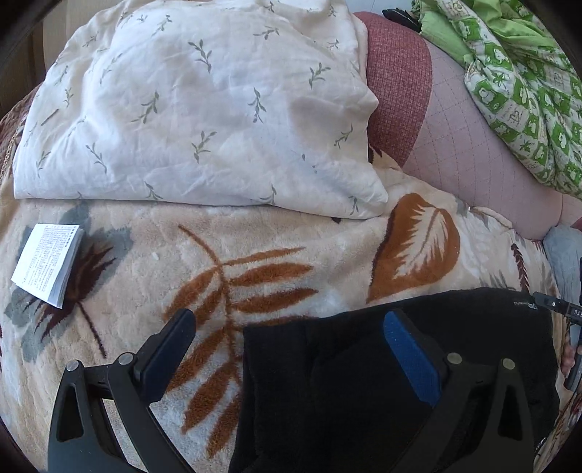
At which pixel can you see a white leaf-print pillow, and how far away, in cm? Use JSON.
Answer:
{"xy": [189, 109], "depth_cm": 11.1}

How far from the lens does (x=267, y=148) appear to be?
13.5 cm

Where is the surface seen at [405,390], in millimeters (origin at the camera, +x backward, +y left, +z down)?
(-98, -68, 86)

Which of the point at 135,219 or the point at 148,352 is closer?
the point at 148,352

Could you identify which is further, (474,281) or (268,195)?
(474,281)

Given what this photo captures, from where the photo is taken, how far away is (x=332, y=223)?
17.2 centimetres

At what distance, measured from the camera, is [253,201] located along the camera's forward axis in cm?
15.0

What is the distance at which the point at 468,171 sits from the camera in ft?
0.800

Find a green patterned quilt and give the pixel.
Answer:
[517, 84]

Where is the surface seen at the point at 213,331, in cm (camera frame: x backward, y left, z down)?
(-11.6, 4.4, 5.0)

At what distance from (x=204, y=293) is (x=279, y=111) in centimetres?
12.0

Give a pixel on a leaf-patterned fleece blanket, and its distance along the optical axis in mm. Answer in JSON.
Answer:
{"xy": [255, 255], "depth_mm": 143}

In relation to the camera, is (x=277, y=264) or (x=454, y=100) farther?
(x=454, y=100)

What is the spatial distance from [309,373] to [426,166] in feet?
0.946

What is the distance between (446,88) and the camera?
0.584 feet

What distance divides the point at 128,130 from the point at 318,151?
0.428 feet

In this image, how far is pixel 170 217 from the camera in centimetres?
13.7

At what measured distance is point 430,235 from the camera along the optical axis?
7.76 inches

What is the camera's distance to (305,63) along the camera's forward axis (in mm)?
114

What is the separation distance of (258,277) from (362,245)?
0.085 metres

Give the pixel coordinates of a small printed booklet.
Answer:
(47,266)
